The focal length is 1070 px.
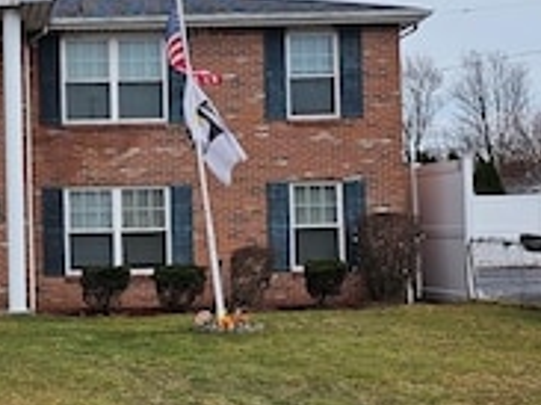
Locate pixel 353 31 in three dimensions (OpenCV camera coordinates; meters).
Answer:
(1.31, -2.89, 19.03)

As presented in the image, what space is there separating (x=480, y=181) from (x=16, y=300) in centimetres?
2521

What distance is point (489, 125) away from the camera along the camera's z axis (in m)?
69.6

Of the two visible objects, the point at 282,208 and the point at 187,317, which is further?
the point at 282,208

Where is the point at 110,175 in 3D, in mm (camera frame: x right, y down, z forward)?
(-2624, -452, 17756)

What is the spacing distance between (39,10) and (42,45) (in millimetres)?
1313

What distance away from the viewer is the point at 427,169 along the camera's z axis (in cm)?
1975

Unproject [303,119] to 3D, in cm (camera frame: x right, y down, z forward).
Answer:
(49, -139, 1872)

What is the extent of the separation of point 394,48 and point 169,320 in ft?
22.5

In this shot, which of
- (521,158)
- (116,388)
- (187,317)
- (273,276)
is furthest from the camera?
(521,158)

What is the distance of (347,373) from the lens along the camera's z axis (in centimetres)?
1023

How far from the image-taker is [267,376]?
10004 millimetres

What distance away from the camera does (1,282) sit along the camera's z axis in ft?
54.6

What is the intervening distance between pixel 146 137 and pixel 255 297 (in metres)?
3.19

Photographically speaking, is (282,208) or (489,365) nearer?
(489,365)

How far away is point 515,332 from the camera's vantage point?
13.8 meters

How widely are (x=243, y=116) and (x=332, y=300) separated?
3.39 meters

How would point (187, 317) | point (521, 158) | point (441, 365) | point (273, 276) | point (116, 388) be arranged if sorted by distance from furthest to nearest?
point (521, 158) → point (273, 276) → point (187, 317) → point (441, 365) → point (116, 388)

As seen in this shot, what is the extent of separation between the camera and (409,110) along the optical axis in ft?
224

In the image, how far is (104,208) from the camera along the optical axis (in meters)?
17.8

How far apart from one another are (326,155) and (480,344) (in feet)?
22.3

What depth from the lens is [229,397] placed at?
29.4 feet

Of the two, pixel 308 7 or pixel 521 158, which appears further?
pixel 521 158
